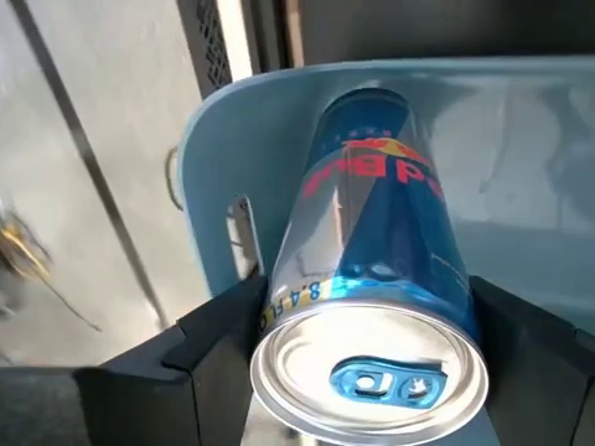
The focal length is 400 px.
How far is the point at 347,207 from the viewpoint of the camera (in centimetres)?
9.6

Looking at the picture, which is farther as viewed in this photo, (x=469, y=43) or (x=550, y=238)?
(x=550, y=238)

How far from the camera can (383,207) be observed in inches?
3.70

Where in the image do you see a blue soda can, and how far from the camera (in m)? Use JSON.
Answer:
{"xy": [378, 223], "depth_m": 0.089}

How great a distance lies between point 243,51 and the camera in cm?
23.2

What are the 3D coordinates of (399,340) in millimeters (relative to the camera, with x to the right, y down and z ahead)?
(20, 23, 78)

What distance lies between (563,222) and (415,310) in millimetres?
210

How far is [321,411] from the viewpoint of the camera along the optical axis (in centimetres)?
9.5

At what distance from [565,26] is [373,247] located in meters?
0.179

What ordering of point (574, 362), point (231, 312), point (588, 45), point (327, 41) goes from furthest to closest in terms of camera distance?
point (327, 41) → point (588, 45) → point (231, 312) → point (574, 362)

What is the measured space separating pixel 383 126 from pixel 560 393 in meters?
0.092

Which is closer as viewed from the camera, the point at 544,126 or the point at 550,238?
the point at 544,126

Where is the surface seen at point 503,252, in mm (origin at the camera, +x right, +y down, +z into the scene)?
(136, 19, 254)

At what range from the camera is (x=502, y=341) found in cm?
7.8

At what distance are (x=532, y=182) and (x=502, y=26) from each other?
0.088m

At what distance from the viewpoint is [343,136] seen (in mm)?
127

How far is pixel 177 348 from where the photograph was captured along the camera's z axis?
6.6 cm

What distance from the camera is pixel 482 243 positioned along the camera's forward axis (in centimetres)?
25.6
